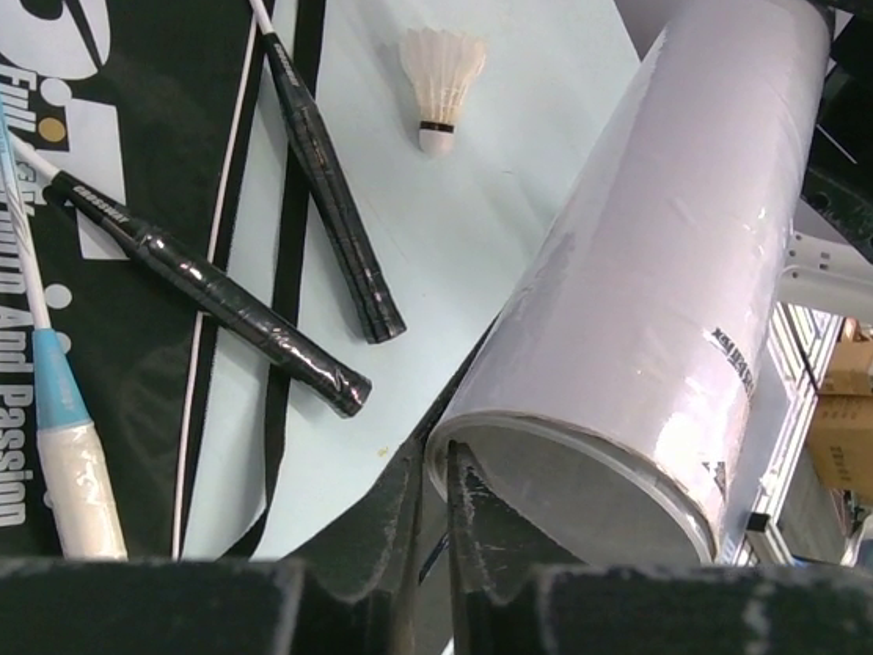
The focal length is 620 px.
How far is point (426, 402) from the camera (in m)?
0.482
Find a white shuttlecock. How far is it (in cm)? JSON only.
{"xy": [441, 62], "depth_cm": 44.2}
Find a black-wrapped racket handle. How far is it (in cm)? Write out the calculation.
Position in the image: (313, 146)
Edges: (266, 35), (388, 338)
Apparent size = sqrt((388 - 266)^2 + (338 - 35)^2) = 327 px
Real size: about 20.5 cm
Distance from the camera = focal length * real size / apparent size = 620 * 20.5 / 327 = 38.9 cm
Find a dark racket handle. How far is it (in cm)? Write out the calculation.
Position in the image: (236, 308)
Edges: (57, 177), (363, 403)
Apparent size = sqrt((363 - 57)^2 + (403 - 177)^2) = 380 px
Real size: about 20.5 cm
Distance from the camera = focal length * real size / apparent size = 620 * 20.5 / 380 = 33.4 cm
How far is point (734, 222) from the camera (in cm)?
15.6
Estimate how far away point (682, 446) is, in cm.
11.7
